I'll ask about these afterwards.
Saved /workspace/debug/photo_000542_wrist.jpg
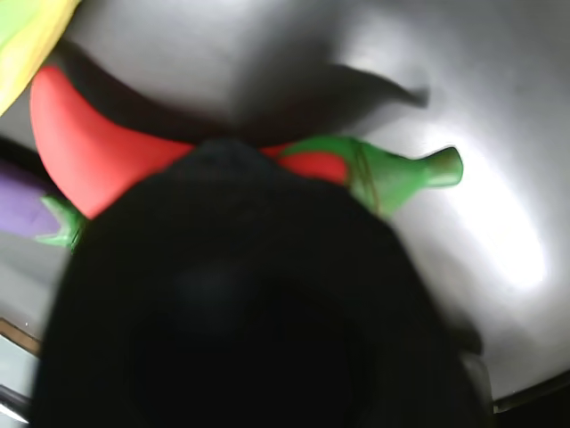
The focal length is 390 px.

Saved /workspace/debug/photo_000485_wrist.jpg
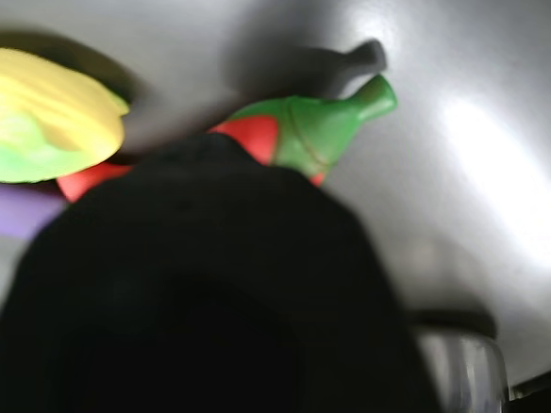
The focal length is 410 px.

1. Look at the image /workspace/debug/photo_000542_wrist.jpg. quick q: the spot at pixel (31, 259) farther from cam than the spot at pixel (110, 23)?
yes
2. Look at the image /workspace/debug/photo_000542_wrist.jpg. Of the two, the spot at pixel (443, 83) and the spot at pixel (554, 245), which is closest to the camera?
spot at pixel (443, 83)
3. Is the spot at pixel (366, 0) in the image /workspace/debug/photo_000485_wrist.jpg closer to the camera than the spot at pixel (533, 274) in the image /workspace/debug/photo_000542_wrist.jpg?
yes
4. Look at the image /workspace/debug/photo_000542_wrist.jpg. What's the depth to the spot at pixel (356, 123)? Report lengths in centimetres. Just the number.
11.8
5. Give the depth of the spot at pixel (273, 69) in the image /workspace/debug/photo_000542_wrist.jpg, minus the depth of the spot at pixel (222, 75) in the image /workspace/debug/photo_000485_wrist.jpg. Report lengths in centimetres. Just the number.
-2.3
